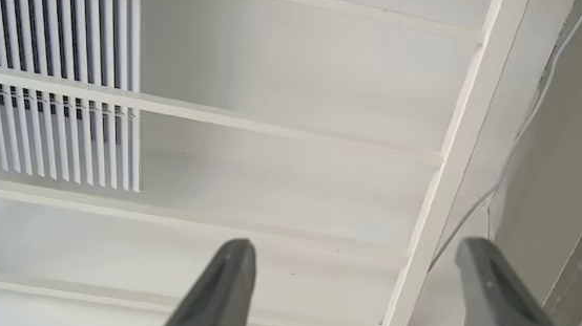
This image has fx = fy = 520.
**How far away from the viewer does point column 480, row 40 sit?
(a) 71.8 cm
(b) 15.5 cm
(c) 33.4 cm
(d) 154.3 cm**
a

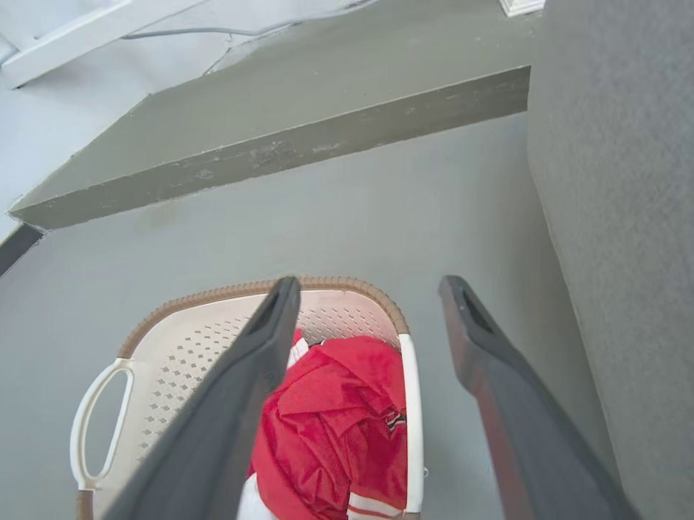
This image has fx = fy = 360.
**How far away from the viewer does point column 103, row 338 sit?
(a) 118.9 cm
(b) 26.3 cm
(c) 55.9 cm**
c

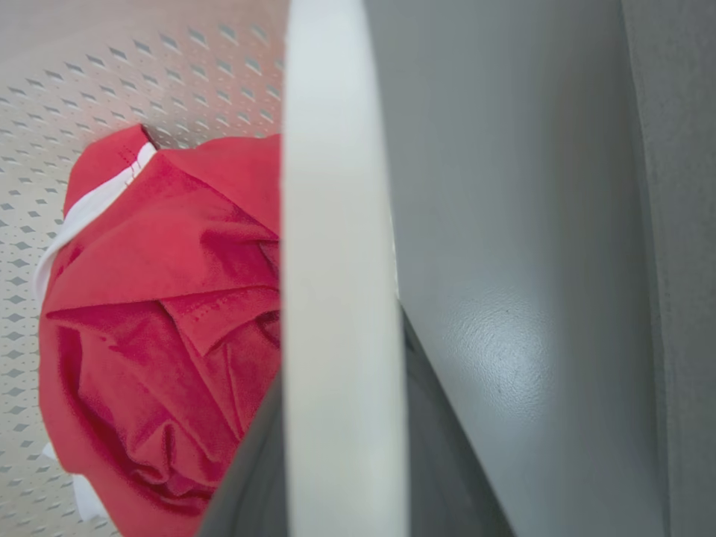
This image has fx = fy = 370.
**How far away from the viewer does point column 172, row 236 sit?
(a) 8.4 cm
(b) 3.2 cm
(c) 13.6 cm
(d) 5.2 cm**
c

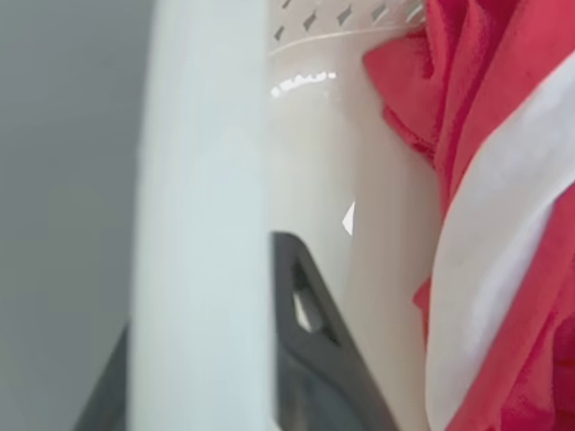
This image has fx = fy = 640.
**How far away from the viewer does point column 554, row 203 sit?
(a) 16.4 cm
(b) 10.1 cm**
a

